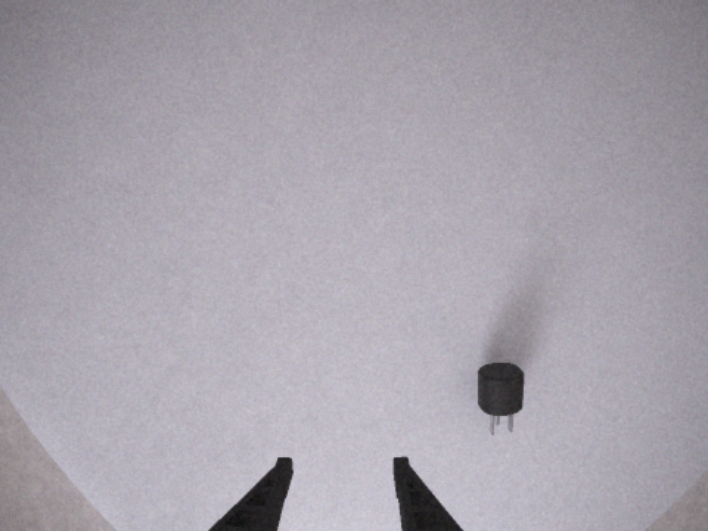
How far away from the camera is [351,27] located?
0.800 feet

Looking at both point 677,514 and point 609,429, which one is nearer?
point 609,429

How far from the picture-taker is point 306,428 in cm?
26.7

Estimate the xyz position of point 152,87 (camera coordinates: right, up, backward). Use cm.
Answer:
(-14.3, 12.6, -25.2)

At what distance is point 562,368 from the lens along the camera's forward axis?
257mm

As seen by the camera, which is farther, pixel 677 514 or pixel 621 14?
pixel 677 514

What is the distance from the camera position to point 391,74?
0.806 feet

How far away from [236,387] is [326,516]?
0.402 feet

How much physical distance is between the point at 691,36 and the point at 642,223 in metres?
0.18

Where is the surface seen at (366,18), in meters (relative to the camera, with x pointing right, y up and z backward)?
(0.009, 0.165, -0.243)

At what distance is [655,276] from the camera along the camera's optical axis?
248mm

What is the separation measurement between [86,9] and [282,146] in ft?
0.74

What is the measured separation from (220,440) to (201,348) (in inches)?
2.77

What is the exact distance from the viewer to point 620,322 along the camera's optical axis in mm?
252

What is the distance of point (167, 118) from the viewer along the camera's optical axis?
9.99 inches

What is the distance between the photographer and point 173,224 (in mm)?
260
